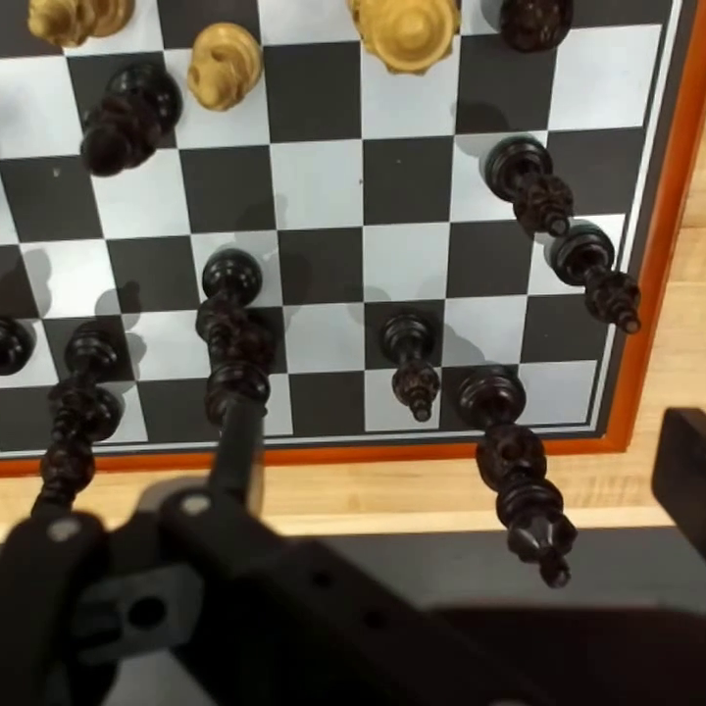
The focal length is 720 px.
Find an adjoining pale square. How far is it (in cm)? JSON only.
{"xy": [404, 248], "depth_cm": 33.3}
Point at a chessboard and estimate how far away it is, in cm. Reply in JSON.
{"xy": [322, 177], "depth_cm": 31.6}
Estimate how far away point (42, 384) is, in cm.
37.1
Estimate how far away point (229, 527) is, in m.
0.109
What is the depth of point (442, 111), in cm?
30.1
